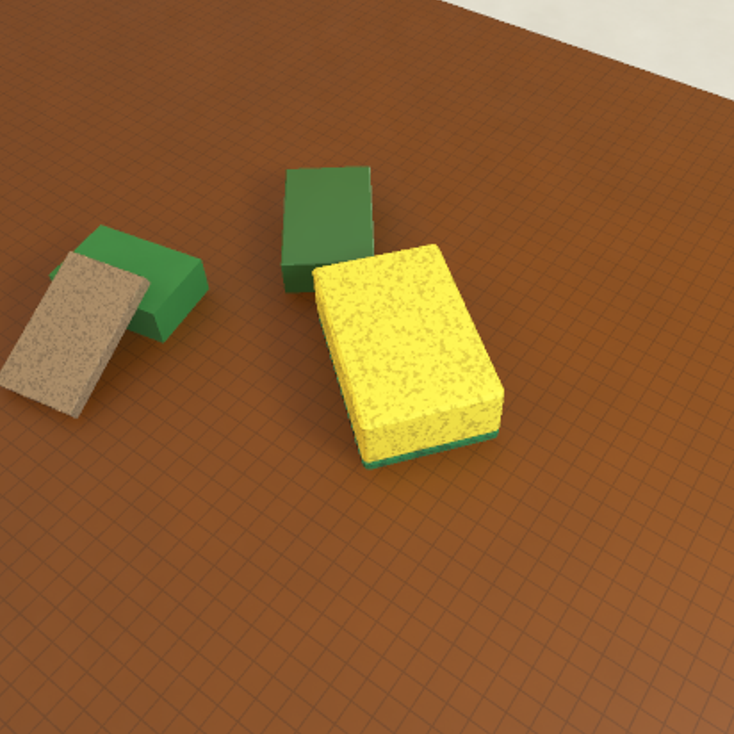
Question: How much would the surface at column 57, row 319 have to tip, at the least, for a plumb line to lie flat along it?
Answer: roughly 68°

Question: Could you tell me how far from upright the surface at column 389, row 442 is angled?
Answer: roughly 0°

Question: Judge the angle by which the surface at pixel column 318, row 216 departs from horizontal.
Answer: roughly 0°

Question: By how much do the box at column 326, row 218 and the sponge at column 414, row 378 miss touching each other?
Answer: roughly 0.8 centimeters

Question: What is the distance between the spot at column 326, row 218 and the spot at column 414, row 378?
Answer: roughly 14.6 centimeters

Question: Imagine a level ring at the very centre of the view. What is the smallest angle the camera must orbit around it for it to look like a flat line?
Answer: roughly 52°

